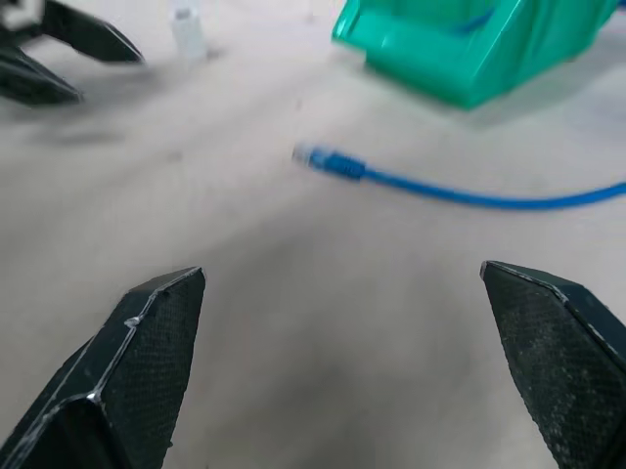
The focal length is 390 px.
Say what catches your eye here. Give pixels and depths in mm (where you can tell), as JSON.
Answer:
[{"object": "plug", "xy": [328, 161], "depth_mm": 196}, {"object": "coupler", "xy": [188, 29], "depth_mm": 290}, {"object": "cable", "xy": [469, 195]}, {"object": "bin", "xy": [440, 68], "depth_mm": 227}]

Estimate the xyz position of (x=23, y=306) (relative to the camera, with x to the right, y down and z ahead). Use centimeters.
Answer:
(-10.8, 2.8, 14.5)

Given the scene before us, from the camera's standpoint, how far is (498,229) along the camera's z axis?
156 millimetres

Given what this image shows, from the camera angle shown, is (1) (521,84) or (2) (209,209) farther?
(1) (521,84)

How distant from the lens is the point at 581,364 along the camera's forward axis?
0.212 ft

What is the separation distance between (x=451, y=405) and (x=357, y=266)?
2.34 inches

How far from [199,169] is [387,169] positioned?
98 mm

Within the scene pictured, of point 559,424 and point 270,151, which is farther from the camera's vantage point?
point 270,151

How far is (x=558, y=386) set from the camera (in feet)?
0.230

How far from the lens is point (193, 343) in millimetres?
90

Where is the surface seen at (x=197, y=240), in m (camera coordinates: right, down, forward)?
(-0.047, 0.003, 0.164)

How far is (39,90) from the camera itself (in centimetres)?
23.2

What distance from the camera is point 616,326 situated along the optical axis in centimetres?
6.4

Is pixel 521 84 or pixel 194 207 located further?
pixel 521 84

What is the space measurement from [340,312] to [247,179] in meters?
0.093

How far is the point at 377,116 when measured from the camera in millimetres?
229

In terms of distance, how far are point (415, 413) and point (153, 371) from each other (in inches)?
2.77

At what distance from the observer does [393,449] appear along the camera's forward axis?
9.8cm
